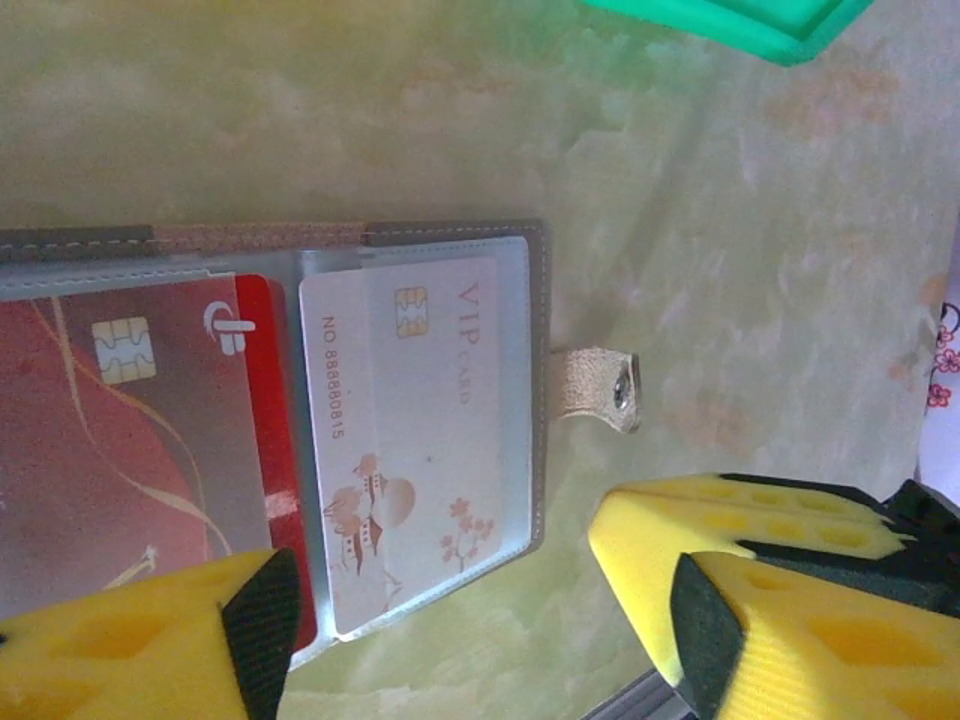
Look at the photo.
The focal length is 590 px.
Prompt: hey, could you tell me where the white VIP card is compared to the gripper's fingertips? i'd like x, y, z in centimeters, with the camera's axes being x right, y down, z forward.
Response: -2.0, -3.3, 4.3

